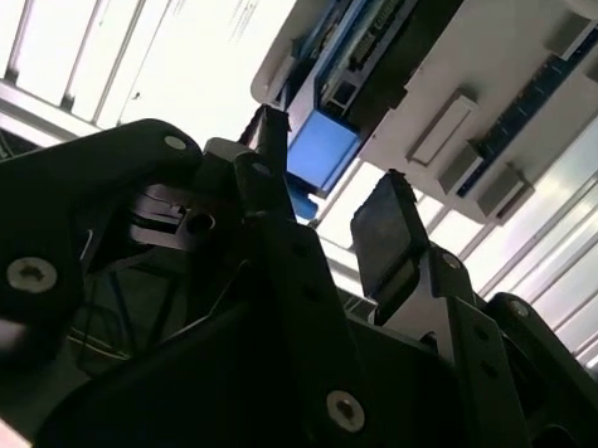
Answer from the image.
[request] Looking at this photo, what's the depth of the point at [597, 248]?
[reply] 0.402 m
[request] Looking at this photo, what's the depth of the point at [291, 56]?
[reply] 0.301 m
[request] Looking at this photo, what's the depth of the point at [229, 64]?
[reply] 0.327 m
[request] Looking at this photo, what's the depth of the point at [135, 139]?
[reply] 0.100 m
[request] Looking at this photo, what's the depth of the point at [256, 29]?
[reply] 0.314 m
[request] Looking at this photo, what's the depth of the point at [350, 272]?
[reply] 0.413 m
